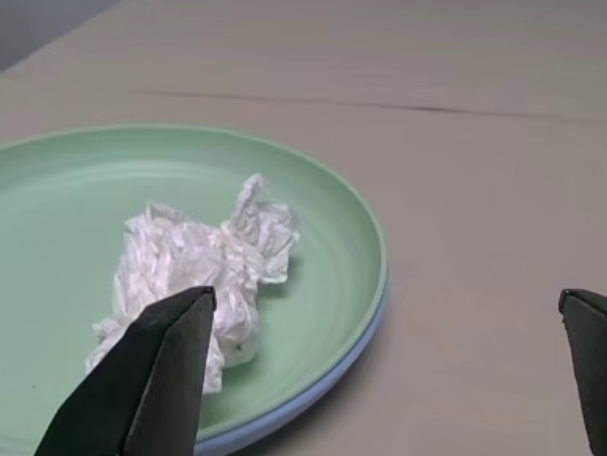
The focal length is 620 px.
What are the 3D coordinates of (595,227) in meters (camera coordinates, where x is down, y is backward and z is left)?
(0.000, -0.301, -0.147)

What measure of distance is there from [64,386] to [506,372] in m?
0.147

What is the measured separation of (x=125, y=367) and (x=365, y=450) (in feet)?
0.376

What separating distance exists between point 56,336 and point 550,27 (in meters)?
0.667

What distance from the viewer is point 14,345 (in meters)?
0.206

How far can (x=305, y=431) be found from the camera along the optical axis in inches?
7.43

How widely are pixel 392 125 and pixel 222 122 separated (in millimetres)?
114

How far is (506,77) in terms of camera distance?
516mm

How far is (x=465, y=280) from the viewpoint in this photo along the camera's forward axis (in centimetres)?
26.0

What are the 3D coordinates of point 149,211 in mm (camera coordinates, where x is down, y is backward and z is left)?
(-6, -225, 56)

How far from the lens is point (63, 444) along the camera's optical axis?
7.5cm

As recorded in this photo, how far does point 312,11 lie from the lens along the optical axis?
72.3 cm

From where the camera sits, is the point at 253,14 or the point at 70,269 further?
the point at 253,14

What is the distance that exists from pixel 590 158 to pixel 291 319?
25.6 cm

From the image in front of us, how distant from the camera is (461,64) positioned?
21.47 inches

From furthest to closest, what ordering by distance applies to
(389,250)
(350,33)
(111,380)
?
1. (350,33)
2. (389,250)
3. (111,380)

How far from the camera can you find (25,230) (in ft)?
0.853

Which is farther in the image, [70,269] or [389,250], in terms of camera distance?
[389,250]

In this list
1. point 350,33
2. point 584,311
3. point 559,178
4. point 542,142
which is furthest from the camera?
point 350,33

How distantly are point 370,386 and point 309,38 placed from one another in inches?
18.65

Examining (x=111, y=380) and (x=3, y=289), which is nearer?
(x=111, y=380)

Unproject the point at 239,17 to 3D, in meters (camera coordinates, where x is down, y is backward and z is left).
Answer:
(-0.234, -0.688, 0.070)

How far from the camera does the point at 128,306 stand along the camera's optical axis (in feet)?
0.634
